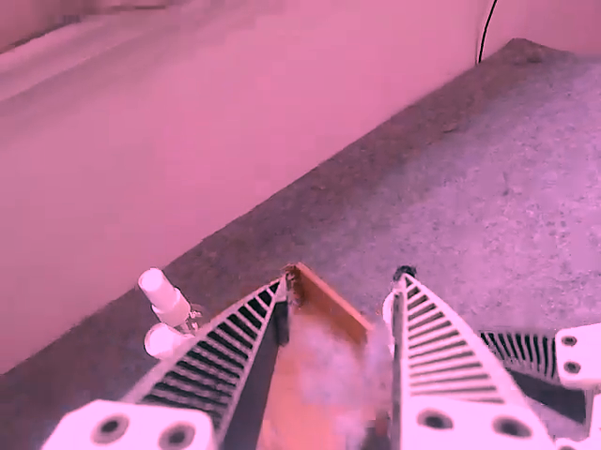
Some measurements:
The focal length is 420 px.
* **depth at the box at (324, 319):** 39.9 centimetres
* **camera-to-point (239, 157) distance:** 51.5 centimetres
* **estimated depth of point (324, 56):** 51.2 centimetres
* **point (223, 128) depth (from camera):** 48.6 centimetres
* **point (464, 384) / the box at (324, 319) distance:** 32.0 centimetres
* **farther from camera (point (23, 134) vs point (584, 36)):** point (584, 36)
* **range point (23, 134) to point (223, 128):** 19.4 centimetres
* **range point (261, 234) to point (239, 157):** 9.7 centimetres
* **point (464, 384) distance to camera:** 8.5 centimetres
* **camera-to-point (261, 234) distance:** 51.4 centimetres
